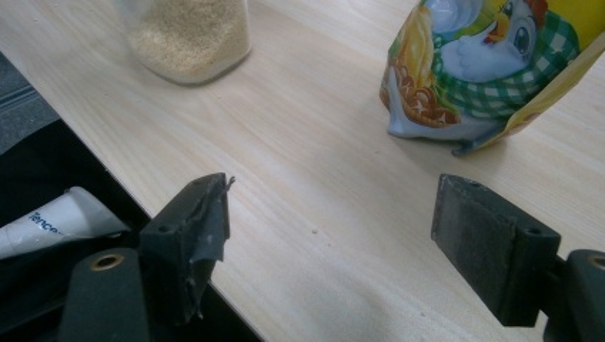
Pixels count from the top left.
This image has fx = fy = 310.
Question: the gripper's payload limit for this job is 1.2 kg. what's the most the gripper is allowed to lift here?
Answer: 1.2 kg

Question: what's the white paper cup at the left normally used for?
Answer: it's normally used for holding a drink.

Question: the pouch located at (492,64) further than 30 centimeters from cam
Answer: No

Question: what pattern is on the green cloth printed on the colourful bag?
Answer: a green and white check

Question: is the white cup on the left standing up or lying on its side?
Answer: lying on its side

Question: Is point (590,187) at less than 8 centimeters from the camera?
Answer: No

